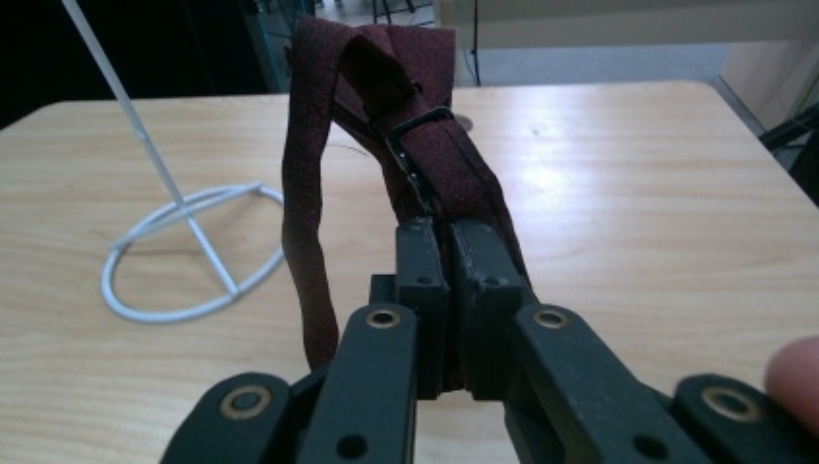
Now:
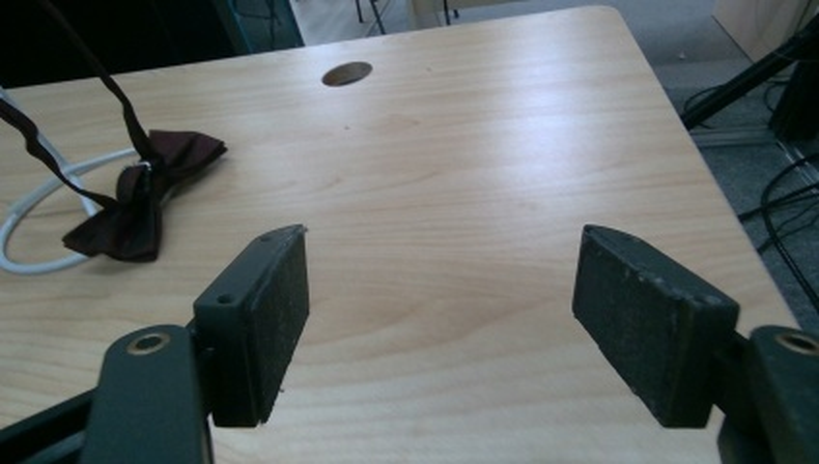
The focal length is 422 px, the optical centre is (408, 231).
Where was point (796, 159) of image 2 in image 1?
hidden
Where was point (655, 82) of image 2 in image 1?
[782, 171]
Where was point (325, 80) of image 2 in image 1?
hidden
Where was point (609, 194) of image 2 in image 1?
[776, 292]
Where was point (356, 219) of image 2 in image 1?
hidden
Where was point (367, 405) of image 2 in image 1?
out of view
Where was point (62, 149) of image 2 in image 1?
[147, 178]
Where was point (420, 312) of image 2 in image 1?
hidden
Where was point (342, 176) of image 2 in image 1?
hidden
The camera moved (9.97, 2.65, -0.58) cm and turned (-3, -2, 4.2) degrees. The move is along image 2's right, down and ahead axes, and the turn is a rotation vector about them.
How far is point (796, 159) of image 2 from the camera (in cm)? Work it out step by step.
Same point in image 1: hidden, so can't triangulate
Depth by eye ≈ 110.2 cm
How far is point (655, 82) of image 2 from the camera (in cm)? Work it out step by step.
Same point in image 1: (782, 171)
Lens distortion: small
With the camera's turn undone = (782, 171) rotated by (3, 2, -4.2) degrees = (807, 117)
Disparity in x = 807 − 655 = 152 px
Pixels from centre = 807 − 408 = 399 px
Depth = (focal length × move right − pixels from centre × move ahead) / disparity = (422 × 9.97 − 399 × (-0.58)) / 152 = (4207.34 − (-231.42)) / 152 = 4438.76 / 152 = 29.2 cm
